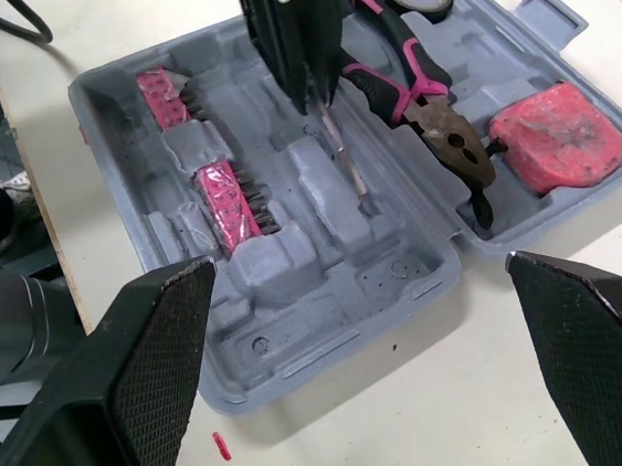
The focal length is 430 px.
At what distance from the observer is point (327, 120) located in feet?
0.732

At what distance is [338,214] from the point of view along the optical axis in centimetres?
20.4

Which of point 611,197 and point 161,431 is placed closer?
point 161,431

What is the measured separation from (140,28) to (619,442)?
32.2 centimetres

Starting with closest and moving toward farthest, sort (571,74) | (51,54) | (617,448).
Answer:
(617,448) < (571,74) < (51,54)

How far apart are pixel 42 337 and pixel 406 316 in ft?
1.102

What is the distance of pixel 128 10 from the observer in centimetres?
29.7

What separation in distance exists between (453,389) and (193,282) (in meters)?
0.134

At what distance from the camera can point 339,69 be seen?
0.211 metres

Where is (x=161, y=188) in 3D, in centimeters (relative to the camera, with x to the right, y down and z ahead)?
(-7.6, -2.2, 22.1)

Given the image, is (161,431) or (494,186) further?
(494,186)

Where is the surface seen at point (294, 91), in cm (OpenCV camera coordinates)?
(-0.8, -6.7, 20.6)

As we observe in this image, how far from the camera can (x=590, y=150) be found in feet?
0.683

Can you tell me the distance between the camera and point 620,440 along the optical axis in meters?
0.065

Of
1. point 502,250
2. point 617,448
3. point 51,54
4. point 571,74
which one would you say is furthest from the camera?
point 51,54

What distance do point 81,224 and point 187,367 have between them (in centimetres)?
17.0

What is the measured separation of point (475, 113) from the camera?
232 mm

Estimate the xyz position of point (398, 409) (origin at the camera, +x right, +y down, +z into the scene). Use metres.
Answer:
(0.035, 0.072, 0.176)

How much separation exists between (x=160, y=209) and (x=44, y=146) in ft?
0.289

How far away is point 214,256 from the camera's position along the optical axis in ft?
0.656

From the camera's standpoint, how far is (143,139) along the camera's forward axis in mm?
237

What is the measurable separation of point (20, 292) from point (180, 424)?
1.226 ft
